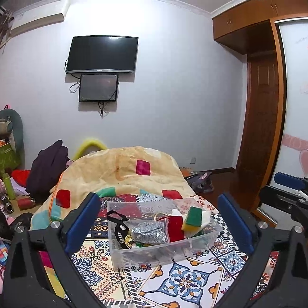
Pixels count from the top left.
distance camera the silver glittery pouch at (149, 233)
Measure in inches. Looks like 10.2 inches.
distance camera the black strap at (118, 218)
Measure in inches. Looks like 11.3 inches.
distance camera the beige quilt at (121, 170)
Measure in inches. Looks like 30.1 inches.
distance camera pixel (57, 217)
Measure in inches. Looks like 18.8 inches.
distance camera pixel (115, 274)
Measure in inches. Looks like 8.4 inches.
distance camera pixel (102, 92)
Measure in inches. Looks like 50.9 inches.
